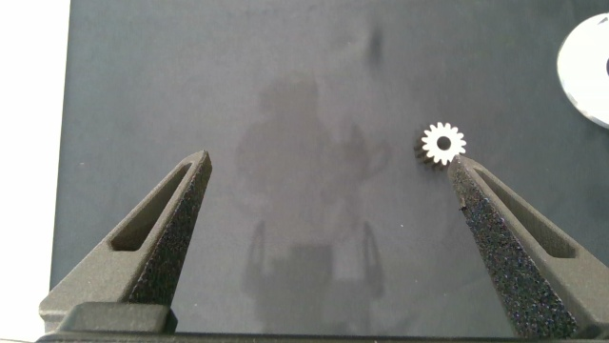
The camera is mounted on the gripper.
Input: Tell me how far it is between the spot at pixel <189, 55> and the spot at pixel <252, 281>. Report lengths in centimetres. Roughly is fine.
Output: approximately 25 cm
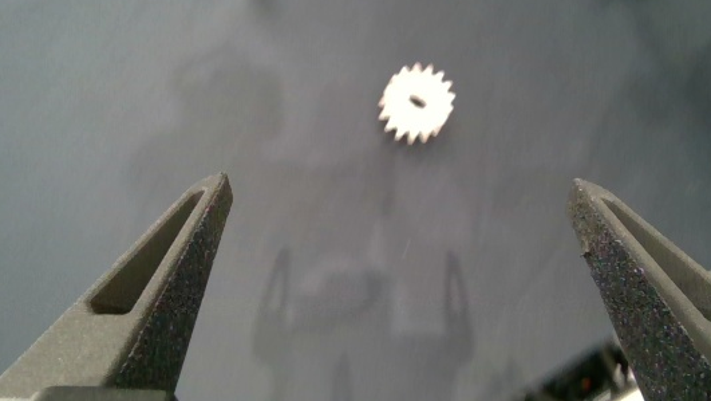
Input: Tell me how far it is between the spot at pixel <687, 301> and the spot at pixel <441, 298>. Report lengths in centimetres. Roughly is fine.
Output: approximately 20 cm
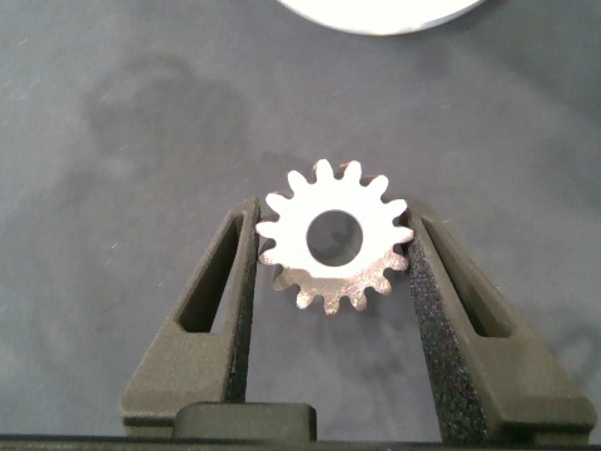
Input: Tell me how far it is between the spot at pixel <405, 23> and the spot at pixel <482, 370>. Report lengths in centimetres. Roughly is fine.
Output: approximately 15 cm
